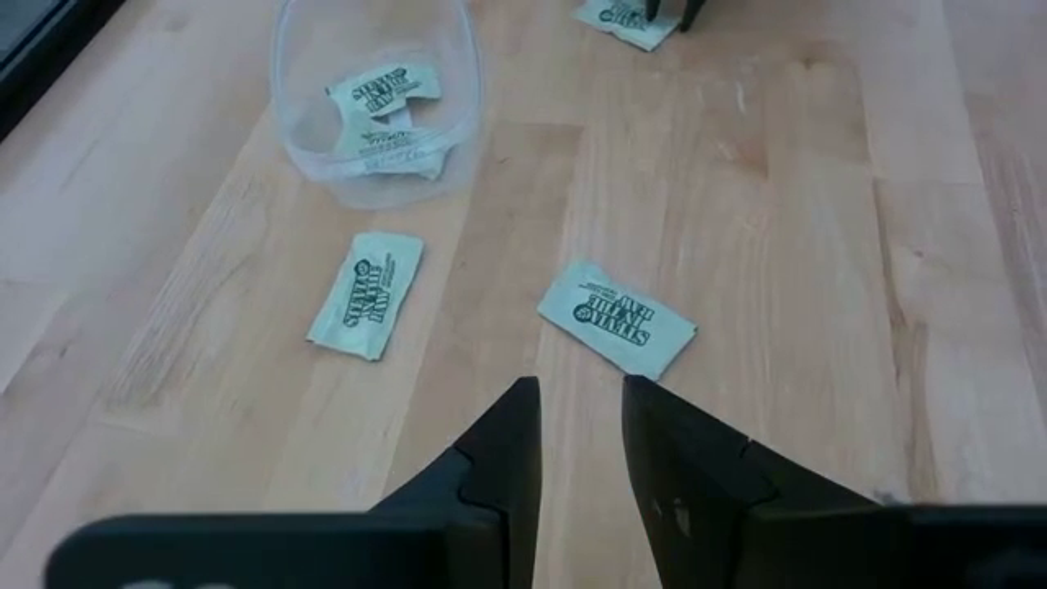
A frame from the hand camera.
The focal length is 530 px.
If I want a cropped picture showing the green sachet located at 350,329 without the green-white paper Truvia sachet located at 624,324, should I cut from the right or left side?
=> Right
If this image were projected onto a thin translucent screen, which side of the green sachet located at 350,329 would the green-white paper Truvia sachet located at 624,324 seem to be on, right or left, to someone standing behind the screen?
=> Left
